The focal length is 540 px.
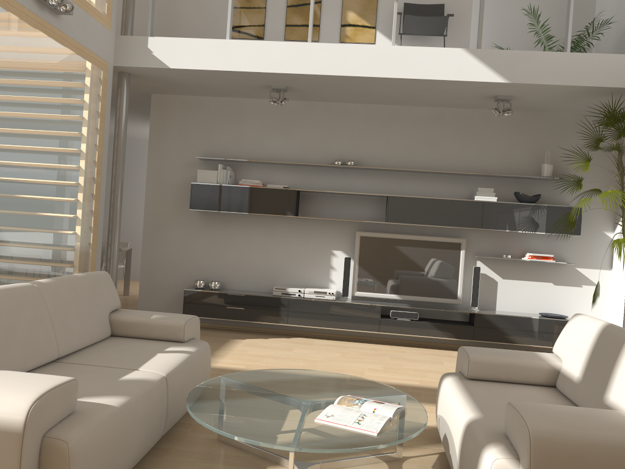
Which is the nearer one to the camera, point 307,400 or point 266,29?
point 307,400

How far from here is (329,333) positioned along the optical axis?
6.24m

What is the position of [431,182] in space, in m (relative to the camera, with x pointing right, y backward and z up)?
(1.34, -6.13, 0.58)

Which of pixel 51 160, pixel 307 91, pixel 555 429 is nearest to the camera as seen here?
pixel 555 429

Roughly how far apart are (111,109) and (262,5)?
2.67 m

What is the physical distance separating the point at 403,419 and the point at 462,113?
172 inches

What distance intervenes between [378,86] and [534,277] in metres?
2.75

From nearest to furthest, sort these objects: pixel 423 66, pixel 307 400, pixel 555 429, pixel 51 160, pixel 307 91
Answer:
1. pixel 555 429
2. pixel 307 400
3. pixel 51 160
4. pixel 423 66
5. pixel 307 91

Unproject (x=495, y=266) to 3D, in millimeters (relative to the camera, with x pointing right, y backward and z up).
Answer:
(2058, -6073, -360)

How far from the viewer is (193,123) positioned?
20.9ft

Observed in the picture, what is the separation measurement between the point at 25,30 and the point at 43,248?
1.65 meters

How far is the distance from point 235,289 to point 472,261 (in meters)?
2.73

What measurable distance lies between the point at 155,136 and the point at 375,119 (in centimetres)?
259

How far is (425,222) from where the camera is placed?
5.85 metres

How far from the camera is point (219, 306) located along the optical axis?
6057 millimetres

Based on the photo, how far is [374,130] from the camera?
6188mm

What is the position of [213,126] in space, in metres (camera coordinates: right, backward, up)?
(-1.16, -6.35, 1.26)

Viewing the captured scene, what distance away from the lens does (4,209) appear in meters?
3.86

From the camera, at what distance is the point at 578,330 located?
3.05 meters

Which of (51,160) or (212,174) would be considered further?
(212,174)

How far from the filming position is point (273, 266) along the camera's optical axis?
6301 mm

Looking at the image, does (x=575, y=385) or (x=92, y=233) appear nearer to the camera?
(x=575, y=385)

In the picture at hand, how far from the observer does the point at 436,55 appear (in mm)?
5038
